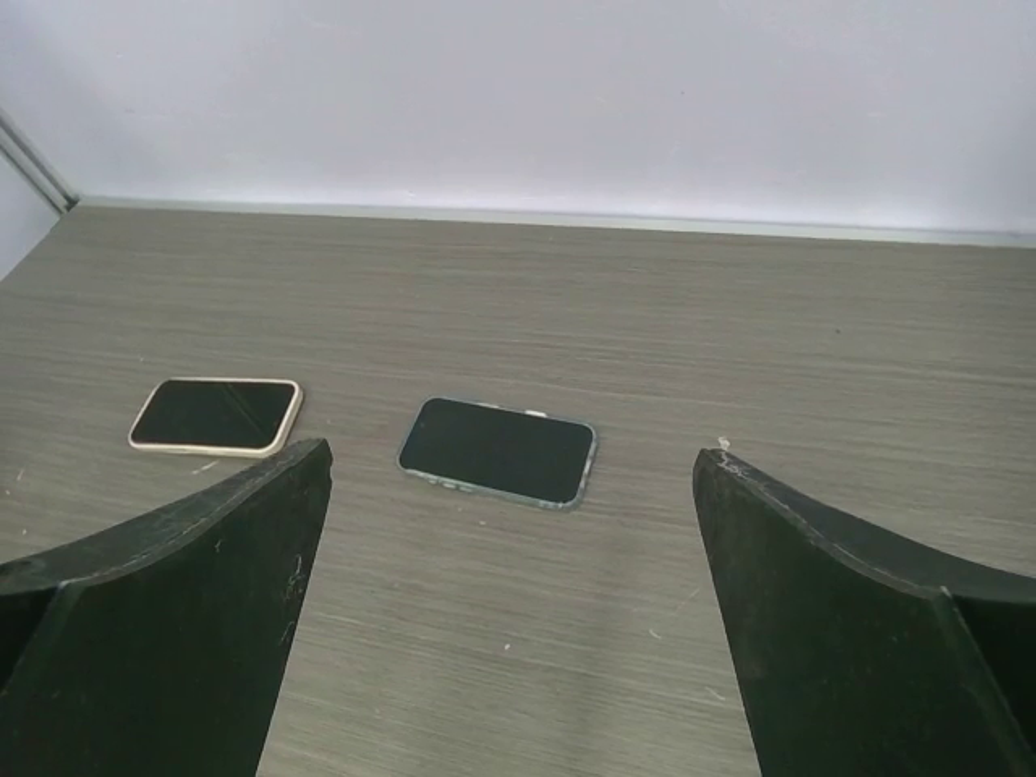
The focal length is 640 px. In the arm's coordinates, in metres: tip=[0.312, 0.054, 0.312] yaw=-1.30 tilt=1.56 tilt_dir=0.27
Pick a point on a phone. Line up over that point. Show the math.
Phone: at (470, 445)
Spot straight below the gripper: (598, 727)
Error right in the image ≈ -0.086 m
Error up in the image ≈ 0.201 m
Image right, in the arm's axes = (cos(yaw), sin(yaw)) = (cos(-1.30), sin(-1.30)) = (0.267, -0.964)
Image up, in the arm's axes = (-sin(yaw), cos(yaw)) = (0.964, 0.267)
Move = error right × image right + error up × image up = -0.086 × (0.267, -0.964) + 0.201 × (0.964, 0.267) = (0.171, 0.137) m
Target = tip + move = (0.312, 0.054) + (0.171, 0.137) = (0.483, 0.191) m
Length of the move = √(0.171² + 0.137²) = 0.219 m
Lined up to begin with (within 0.02 m)? 0.219 ≥ 0.02, so no
